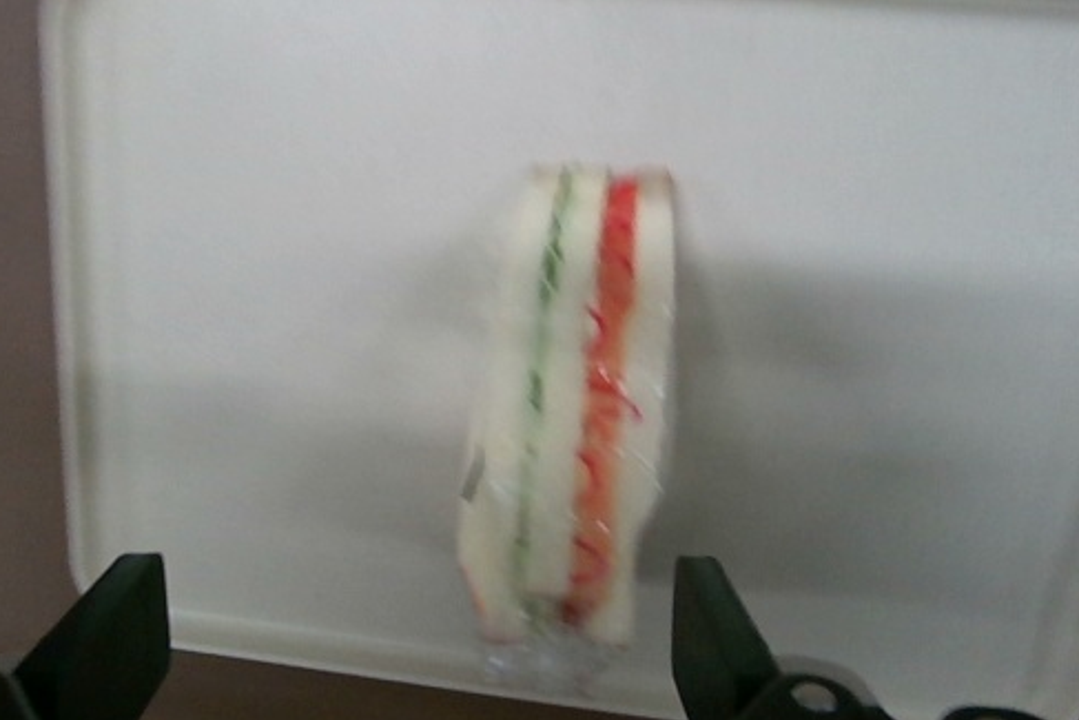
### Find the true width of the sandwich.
2 inches.

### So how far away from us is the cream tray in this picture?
12 inches.

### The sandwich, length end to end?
6 inches.

